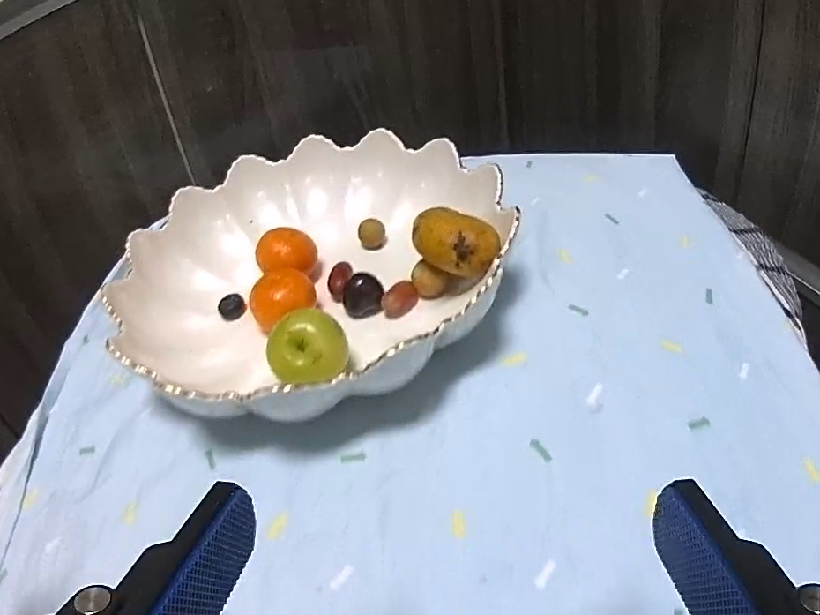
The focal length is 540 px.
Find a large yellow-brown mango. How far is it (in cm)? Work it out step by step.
Location: (452, 241)
Edges: (441, 270), (466, 214)
Span in pixels = sqrt((466 - 441)**2 + (270 - 214)**2) = 61 px
Real span ~ 3.8 cm
Depth = focal length * real span / span in pixels = 540 * 3.8 / 61 = 33.6 cm
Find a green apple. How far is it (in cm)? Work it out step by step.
Location: (305, 348)
Edges: (266, 345), (347, 345)
Span in pixels = 347 - 266 = 81 px
Real span ~ 4.6 cm
Depth = focal length * real span / span in pixels = 540 * 4.6 / 81 = 30.7 cm
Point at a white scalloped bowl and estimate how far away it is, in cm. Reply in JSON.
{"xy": [207, 364], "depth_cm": 33.5}
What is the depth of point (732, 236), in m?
0.377
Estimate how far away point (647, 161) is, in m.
0.476
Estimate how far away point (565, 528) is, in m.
0.246
